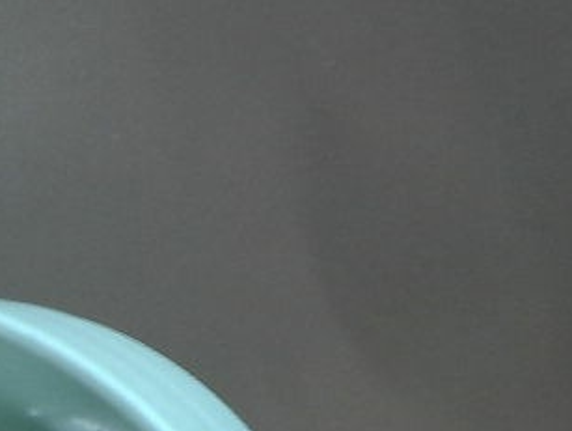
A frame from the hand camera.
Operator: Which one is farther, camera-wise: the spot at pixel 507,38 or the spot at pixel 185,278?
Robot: the spot at pixel 185,278
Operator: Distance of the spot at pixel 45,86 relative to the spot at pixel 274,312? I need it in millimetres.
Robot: ~105 millimetres
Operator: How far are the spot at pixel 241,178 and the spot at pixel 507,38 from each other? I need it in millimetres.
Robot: ~80 millimetres
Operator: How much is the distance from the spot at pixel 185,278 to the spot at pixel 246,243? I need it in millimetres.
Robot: ~24 millimetres
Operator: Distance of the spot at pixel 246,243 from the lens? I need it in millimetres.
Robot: ~239 millimetres
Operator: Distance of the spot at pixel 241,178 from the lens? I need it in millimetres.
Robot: ~238 millimetres
